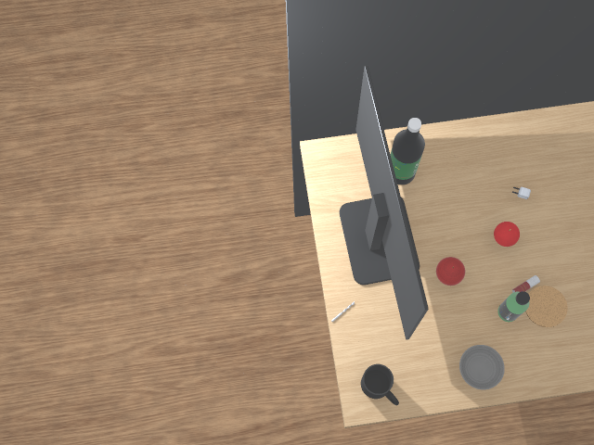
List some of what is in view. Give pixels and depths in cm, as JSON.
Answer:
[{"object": "bowl", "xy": [482, 367], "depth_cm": 208.3}, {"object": "bottle", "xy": [407, 152], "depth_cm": 204.4}]

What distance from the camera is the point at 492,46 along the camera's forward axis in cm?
214.0

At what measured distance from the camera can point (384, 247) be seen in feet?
6.850

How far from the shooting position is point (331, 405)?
298.4 cm

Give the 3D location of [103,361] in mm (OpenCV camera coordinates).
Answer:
(-684, 491, 3040)

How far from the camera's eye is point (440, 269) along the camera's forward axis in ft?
6.916

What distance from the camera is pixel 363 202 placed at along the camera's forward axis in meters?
2.210

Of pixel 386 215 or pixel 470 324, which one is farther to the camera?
pixel 470 324

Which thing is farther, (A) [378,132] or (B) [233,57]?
(B) [233,57]

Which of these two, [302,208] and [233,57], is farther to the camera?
[233,57]

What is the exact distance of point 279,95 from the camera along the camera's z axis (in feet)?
10.997

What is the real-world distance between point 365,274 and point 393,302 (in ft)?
0.320

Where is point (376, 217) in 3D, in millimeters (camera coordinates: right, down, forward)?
(180, -12, 1946)

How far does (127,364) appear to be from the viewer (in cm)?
303.5

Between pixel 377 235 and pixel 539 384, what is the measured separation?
1.756 feet

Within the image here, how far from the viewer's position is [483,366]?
208.4cm

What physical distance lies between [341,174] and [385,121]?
0.324 meters

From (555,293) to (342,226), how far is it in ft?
1.818
